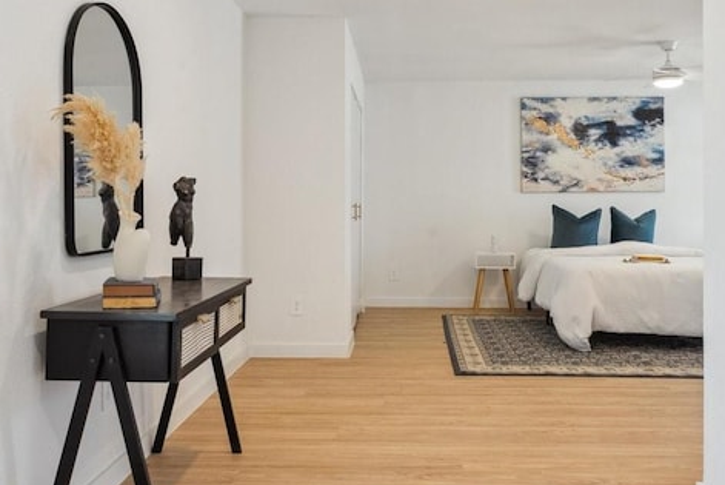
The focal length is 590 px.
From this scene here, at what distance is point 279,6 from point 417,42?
130cm

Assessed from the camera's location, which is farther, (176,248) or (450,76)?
(450,76)

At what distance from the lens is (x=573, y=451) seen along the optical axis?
250cm

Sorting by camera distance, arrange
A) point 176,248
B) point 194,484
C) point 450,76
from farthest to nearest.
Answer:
point 450,76 > point 176,248 > point 194,484

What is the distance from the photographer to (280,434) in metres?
2.76

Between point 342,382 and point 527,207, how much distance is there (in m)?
3.52

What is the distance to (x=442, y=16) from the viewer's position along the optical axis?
4062 millimetres

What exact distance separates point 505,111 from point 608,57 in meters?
1.31

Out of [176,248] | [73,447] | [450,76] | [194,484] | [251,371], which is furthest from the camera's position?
[450,76]

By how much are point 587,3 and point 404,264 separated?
11.0 feet

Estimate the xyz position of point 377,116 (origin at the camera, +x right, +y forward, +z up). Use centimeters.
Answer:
(17, 636, 138)

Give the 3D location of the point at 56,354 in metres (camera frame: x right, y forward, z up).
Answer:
(-0.90, 1.80, -0.33)

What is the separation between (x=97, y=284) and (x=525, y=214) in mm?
4930

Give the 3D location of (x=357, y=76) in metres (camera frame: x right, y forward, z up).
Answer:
(-0.04, 5.29, 1.51)

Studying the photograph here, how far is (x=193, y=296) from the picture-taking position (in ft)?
6.79

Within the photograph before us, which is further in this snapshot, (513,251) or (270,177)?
(513,251)

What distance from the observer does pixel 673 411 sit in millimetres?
2979

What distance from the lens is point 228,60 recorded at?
3.80 meters

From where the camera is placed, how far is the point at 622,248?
17.0ft

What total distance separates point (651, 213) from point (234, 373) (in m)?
4.56

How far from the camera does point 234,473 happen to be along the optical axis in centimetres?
237

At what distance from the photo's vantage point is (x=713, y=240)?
72.2 inches
